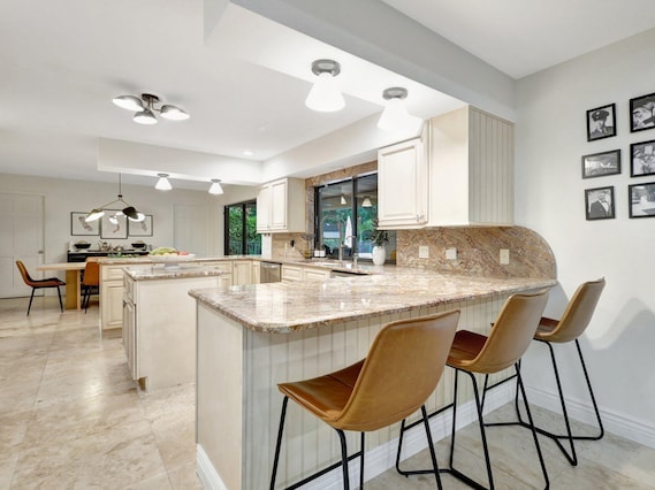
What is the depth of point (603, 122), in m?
2.22
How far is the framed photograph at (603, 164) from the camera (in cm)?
221.3
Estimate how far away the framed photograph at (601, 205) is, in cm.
222.7
